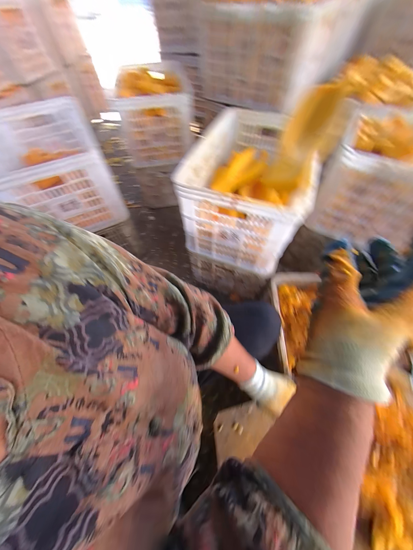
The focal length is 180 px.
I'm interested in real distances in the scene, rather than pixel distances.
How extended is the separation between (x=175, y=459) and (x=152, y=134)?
1.16m

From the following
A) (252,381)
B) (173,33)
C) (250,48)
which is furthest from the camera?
(173,33)

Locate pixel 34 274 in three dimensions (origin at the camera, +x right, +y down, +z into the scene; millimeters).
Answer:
(-130, -1, 136)

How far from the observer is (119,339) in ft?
0.58

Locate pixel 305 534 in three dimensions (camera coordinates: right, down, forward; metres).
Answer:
(0.064, 0.167, 0.116)

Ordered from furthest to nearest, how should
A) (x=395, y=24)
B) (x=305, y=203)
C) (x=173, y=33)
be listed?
(x=173, y=33)
(x=395, y=24)
(x=305, y=203)

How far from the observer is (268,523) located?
11.9 centimetres

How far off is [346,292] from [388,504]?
51.7 cm

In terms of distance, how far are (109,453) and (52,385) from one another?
3.09 inches

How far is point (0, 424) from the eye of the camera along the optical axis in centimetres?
11.6

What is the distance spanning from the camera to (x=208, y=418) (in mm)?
660

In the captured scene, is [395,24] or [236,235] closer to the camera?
[236,235]

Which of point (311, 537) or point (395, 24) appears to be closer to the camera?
point (311, 537)

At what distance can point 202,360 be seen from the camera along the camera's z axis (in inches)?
12.94

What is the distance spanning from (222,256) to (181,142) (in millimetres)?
692

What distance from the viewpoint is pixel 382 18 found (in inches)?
29.79

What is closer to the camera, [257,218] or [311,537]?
[311,537]

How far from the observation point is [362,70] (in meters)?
0.76

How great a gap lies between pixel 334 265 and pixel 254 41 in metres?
0.98

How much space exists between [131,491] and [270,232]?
0.52 meters

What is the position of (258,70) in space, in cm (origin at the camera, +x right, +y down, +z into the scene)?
(20.9, -82.9, 72.7)

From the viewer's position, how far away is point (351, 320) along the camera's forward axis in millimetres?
138

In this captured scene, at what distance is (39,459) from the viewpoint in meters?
0.12
